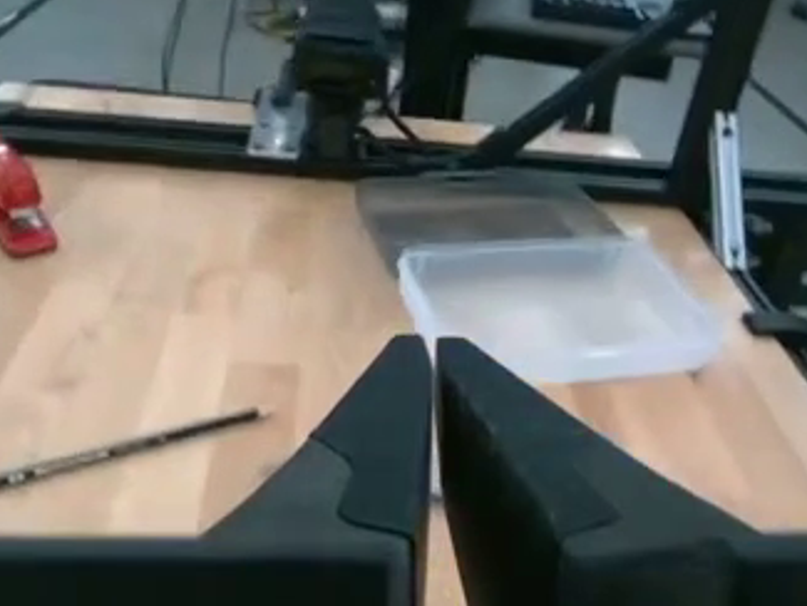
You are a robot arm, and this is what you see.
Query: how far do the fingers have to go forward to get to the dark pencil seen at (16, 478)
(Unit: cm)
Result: 26.9 cm
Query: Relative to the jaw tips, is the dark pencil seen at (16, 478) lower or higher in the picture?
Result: Lower
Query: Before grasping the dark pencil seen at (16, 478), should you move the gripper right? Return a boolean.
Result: False
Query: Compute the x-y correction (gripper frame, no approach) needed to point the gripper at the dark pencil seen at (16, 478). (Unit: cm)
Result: Left by 20.0 cm / down by 21.8 cm
